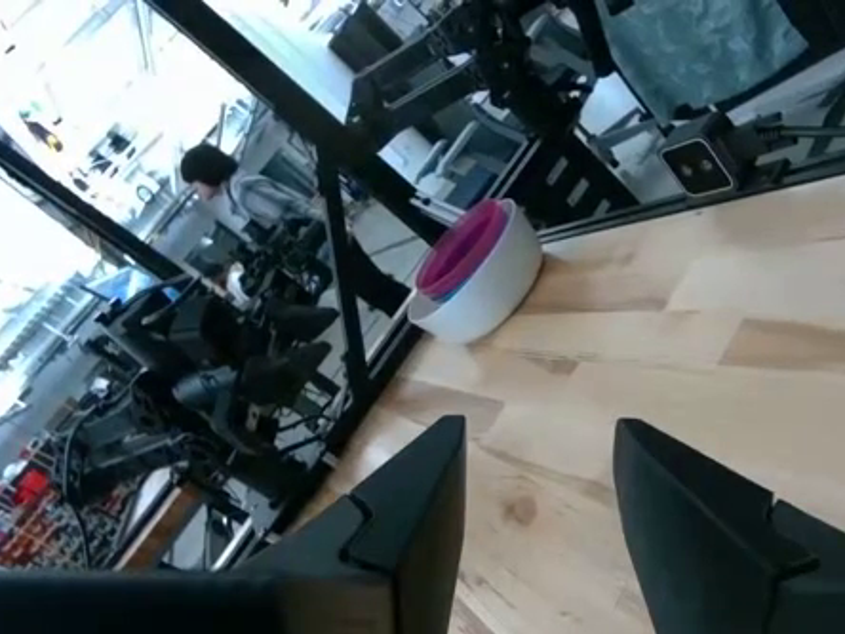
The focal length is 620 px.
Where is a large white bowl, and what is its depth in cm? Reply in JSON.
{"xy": [459, 320], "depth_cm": 60.0}
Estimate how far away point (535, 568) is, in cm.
33.3
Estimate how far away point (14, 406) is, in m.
3.601
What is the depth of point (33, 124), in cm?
356.3
